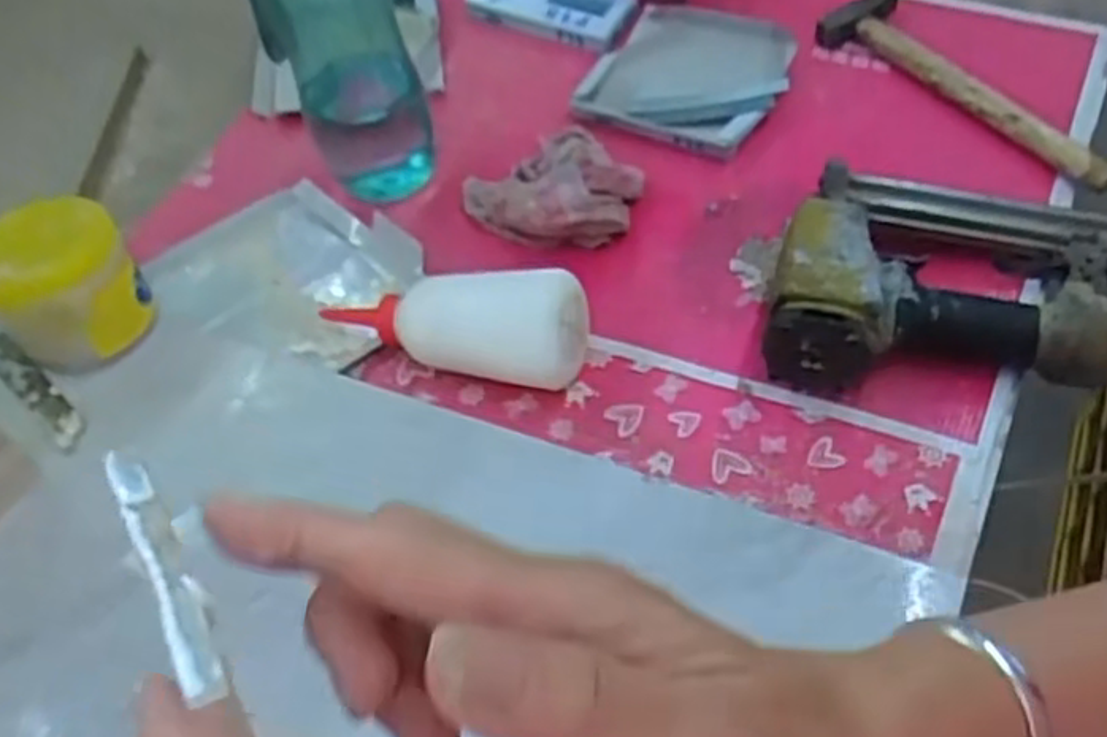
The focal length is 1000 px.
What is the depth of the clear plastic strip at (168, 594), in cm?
20.8
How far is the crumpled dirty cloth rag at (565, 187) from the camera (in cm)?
64.5
